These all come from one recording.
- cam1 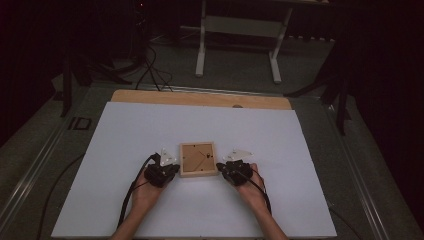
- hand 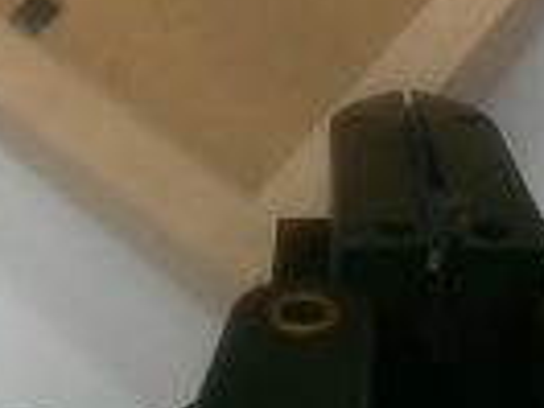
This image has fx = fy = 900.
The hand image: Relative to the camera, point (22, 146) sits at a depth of 12 centimeters.
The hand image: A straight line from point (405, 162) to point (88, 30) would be 6 centimeters long.
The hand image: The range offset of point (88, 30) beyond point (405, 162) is 4 centimeters.
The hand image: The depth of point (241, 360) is 7 centimeters.
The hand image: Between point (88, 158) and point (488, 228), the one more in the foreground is point (488, 228).
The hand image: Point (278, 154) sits 10 centimeters from the camera.
